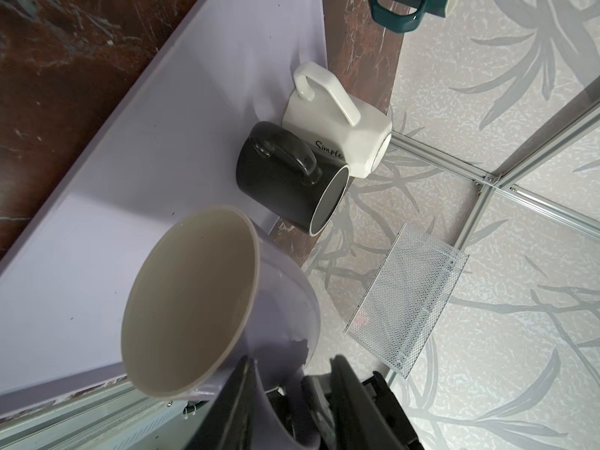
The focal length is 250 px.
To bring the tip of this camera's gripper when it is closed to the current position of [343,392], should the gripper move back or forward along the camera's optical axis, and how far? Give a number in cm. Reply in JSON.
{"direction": "back", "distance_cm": 2.0}

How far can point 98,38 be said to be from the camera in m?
0.122

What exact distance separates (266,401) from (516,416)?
2.977 feet

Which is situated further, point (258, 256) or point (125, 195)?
point (125, 195)

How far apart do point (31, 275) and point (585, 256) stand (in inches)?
44.13

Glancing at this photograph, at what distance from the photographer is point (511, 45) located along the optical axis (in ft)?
1.622

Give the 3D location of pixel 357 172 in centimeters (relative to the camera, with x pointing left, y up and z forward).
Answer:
(-6.4, 5.5, 28.9)

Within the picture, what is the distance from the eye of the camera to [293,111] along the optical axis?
0.284 m

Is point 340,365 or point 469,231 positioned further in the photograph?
point 469,231

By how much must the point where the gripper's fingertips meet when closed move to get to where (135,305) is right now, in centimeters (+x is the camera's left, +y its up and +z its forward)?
(8.1, 1.2, 3.3)

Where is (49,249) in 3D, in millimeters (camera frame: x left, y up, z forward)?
(149, -14, 145)

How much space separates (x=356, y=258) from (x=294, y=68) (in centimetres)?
65.4

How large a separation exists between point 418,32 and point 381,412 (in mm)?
678

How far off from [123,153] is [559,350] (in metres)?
1.022

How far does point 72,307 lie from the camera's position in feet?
0.579

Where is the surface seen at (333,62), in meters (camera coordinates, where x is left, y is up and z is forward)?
(-0.044, 0.202, 0.337)

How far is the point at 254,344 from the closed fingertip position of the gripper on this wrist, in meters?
0.017

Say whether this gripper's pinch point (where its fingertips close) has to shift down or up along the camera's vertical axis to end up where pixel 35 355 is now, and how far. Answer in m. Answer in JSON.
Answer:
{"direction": "down", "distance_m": 0.034}

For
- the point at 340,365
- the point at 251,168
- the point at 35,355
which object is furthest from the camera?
the point at 251,168

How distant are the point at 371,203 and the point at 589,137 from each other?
1.644 ft

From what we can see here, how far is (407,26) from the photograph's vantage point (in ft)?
0.730

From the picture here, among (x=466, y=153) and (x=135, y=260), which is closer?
(x=135, y=260)

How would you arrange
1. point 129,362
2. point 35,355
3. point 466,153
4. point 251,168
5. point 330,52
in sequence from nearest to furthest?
point 129,362
point 35,355
point 251,168
point 330,52
point 466,153

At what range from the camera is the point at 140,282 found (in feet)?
0.432

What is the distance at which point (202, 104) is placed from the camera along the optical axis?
19.0 cm

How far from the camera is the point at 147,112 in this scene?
0.156 m

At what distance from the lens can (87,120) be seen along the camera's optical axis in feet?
0.440
